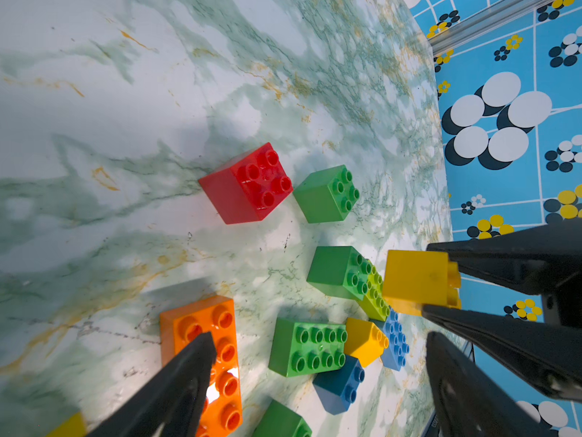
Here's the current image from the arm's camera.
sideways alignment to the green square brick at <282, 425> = Left by 0.02 m.
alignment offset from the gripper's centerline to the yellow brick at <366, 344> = Right by 0.05 m, then down by 0.12 m.
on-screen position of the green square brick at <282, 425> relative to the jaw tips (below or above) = Below.
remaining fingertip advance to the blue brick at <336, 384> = 0.05 m.
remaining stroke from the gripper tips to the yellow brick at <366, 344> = 0.09 m.
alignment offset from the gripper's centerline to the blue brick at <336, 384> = Right by 0.02 m, then down by 0.12 m.
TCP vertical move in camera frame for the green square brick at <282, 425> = Down.
